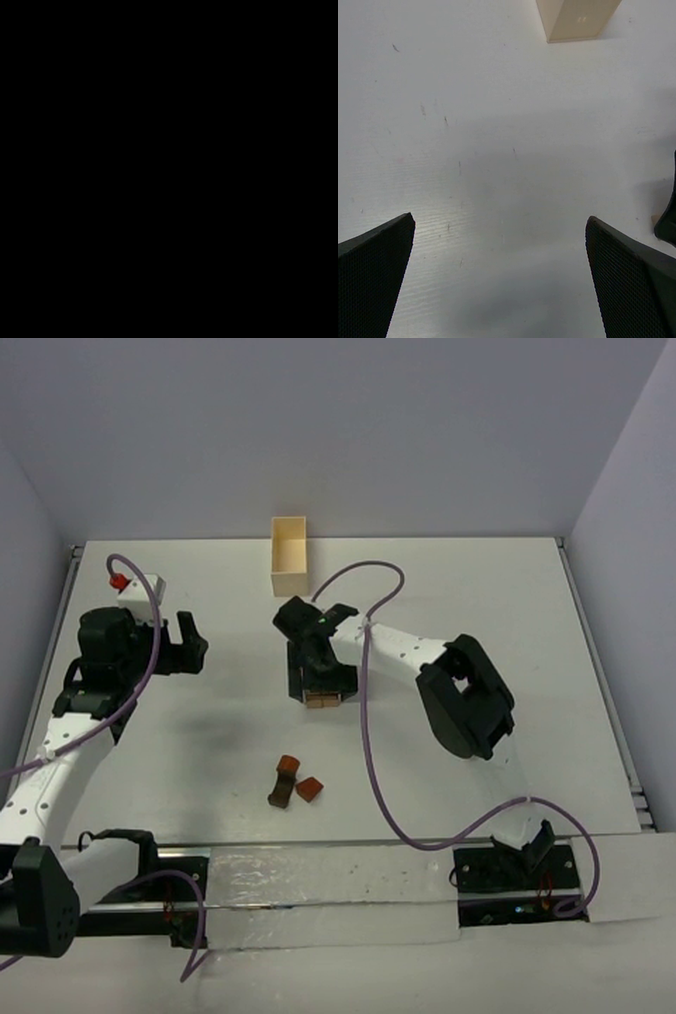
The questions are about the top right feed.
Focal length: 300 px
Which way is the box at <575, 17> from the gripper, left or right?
right
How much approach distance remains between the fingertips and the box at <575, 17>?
around 11.7 inches
